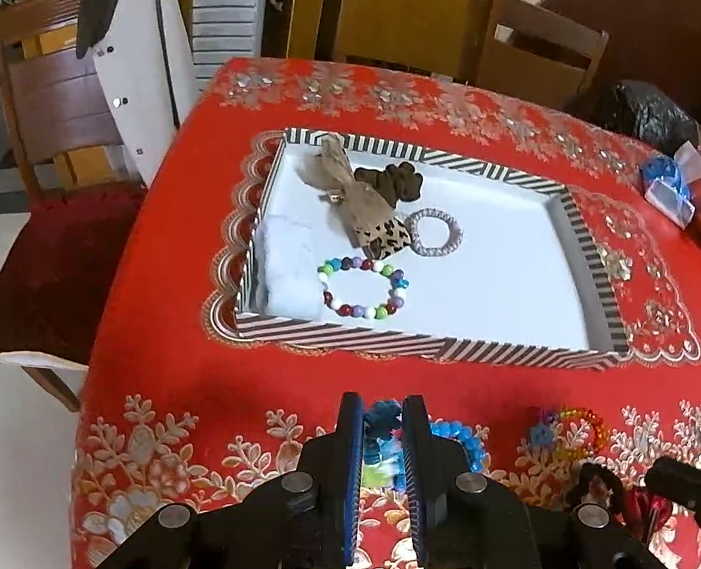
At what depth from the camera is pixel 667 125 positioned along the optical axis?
0.751 m

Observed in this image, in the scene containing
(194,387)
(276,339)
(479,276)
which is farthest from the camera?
(479,276)

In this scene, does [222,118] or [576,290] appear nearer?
[576,290]

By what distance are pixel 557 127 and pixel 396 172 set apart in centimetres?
43.3

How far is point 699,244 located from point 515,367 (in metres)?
0.549

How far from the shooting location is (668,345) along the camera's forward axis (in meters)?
0.353

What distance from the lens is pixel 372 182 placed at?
1.260 ft

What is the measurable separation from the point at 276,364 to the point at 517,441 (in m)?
0.190

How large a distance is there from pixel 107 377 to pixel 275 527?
250 millimetres

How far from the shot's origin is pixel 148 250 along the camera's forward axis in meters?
0.318

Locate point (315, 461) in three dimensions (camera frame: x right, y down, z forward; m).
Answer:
(-0.008, 0.040, 0.085)

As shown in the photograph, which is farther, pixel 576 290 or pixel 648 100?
pixel 648 100

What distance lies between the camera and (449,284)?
342 mm

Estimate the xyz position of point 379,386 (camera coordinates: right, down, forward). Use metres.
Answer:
(0.021, 0.073, 0.279)

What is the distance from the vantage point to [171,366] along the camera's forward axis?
262 millimetres

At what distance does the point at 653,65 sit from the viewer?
35.26 inches

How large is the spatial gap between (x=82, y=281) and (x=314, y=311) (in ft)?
1.989

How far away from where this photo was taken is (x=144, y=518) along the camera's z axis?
0.197m

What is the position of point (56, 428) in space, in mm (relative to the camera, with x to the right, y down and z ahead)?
(-824, 375, 831)

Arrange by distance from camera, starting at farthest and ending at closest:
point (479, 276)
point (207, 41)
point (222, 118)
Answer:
point (207, 41), point (222, 118), point (479, 276)

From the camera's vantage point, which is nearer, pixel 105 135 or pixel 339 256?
pixel 339 256

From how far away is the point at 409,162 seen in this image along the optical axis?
16.26 inches

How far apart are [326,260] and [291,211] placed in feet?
0.216
